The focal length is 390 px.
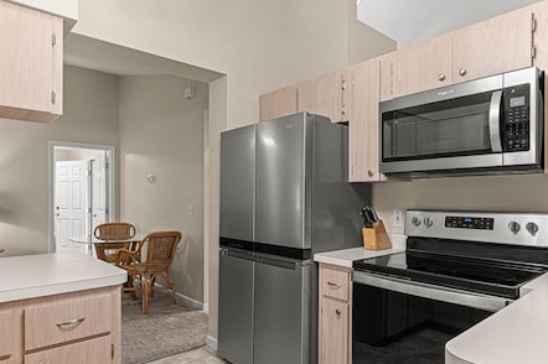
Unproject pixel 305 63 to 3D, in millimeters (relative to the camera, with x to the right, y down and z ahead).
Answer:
(258, -965, 3236)

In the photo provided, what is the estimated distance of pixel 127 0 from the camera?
101 inches

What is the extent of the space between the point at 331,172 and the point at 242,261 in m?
0.87

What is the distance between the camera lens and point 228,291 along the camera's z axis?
274 centimetres

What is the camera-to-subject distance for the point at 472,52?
194 cm

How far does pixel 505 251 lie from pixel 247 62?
2.28 metres

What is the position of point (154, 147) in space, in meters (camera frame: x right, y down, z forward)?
(-1.65, -0.46, 5.34)

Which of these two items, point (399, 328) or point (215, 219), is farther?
point (215, 219)

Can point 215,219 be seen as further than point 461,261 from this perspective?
Yes

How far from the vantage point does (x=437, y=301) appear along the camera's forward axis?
1.67m

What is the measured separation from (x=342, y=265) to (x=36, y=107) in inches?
66.3

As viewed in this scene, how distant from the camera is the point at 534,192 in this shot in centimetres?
197

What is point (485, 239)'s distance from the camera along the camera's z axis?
203 cm

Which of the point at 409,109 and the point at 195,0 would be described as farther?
the point at 195,0

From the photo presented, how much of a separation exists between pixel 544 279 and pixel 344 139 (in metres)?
1.30

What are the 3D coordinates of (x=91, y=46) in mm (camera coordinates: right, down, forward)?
(-1173, -864, 2525)

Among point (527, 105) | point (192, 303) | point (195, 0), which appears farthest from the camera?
point (192, 303)

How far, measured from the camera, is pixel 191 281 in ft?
14.9

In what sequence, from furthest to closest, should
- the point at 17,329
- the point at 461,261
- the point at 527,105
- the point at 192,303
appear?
the point at 192,303 → the point at 461,261 → the point at 527,105 → the point at 17,329

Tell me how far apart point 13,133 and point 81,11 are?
3460mm

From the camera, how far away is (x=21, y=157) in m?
5.05

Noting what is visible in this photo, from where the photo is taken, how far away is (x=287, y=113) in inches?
114

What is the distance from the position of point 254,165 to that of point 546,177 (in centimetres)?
162
